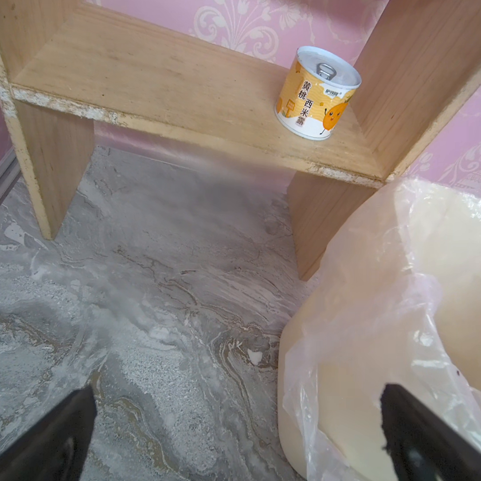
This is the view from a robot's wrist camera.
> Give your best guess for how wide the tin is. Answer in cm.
About 7.0 centimeters
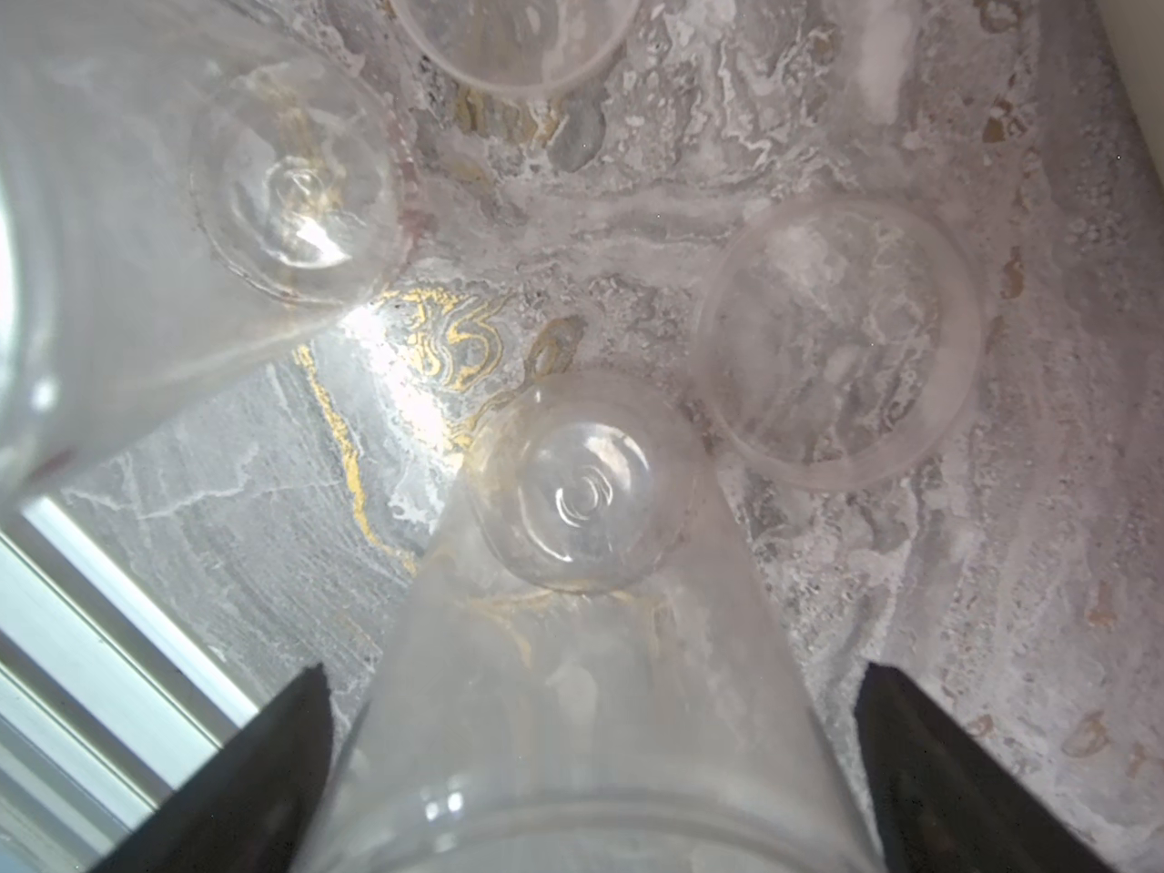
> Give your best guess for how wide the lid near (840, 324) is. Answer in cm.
About 7.3 centimeters
